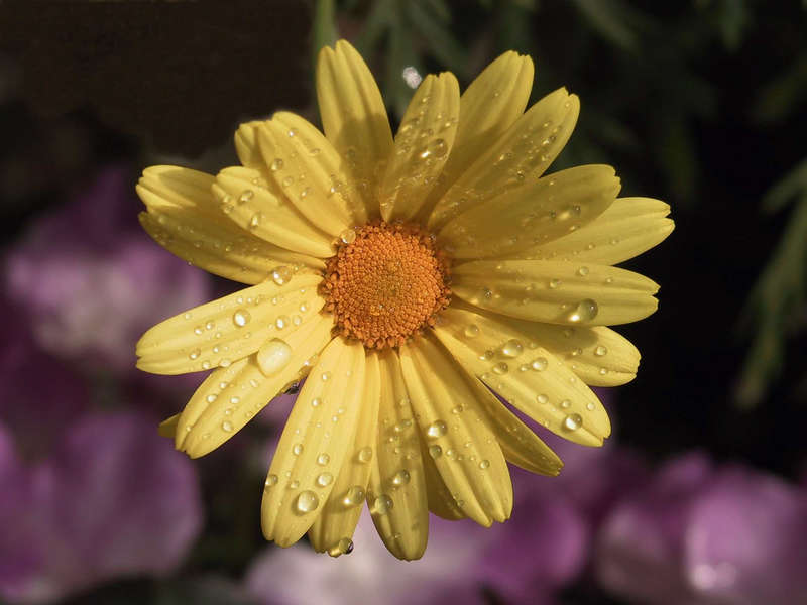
Estimate the physical length of the yellow petal located at (315,442) from the picture. Give it in mm.
23 millimetres

Tell me the distance from the viewpoint to the yellow petal located at (315,442). Give it in mm.
148 millimetres

What's the grasp width for the flower disc florets located at (385,283) in mm?
14 millimetres

In this picture, how far from the camera is the yellow flower located at (404,299) in mm?
159 millimetres

Determine whether the yellow flower located at (404,299) is narrower than 70 millimetres. (Y/N)
Y

Depth estimate for the flower disc florets located at (385,283), please. Give it in mm.
157 millimetres

